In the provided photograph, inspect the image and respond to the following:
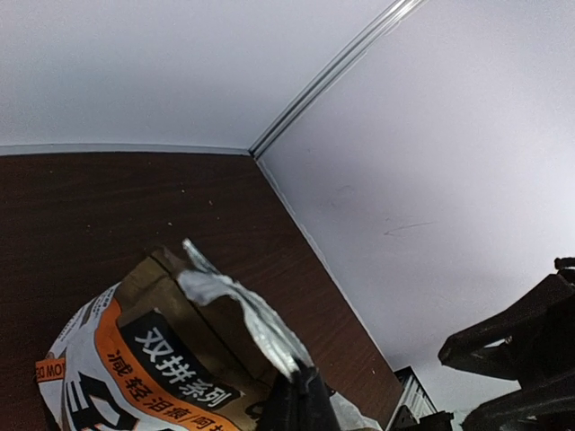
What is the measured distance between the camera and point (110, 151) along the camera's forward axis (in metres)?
0.458

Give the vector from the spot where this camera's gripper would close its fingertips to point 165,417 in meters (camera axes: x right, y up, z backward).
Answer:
(-0.052, -0.023, -0.002)

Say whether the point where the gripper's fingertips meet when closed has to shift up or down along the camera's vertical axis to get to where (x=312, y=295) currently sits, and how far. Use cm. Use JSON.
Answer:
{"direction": "down", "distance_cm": 9.4}

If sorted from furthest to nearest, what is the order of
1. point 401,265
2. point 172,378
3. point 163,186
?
point 401,265
point 163,186
point 172,378

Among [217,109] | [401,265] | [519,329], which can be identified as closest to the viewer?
[519,329]

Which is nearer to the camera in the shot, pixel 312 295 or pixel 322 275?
pixel 312 295

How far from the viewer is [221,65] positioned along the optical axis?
49.3 cm

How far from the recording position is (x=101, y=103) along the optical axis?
0.393 m

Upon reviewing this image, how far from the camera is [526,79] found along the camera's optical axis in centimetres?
46.0

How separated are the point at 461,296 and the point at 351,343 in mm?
268

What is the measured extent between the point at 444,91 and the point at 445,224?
0.292 m

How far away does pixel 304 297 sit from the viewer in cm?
59.4

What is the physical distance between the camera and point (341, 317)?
0.637 metres

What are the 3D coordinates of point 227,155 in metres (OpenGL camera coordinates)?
(-0.162, 0.167, -0.707)

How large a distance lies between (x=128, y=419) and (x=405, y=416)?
656 mm

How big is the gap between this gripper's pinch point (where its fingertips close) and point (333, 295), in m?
0.587

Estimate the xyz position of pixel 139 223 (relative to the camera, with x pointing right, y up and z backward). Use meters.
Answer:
(-0.239, 0.003, -0.426)

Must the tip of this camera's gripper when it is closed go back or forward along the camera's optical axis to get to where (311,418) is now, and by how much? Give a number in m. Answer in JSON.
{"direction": "back", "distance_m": 0.029}

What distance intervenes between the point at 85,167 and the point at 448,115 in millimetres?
701

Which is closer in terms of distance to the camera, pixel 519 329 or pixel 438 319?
pixel 519 329

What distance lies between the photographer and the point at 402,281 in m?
0.670

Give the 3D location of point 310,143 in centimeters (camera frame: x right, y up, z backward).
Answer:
(3.9, 20.6, -74.9)

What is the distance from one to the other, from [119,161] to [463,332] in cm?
53.7

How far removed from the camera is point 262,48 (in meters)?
0.512

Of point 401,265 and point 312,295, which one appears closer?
point 312,295

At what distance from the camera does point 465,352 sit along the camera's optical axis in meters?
0.118

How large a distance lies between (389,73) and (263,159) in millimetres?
405
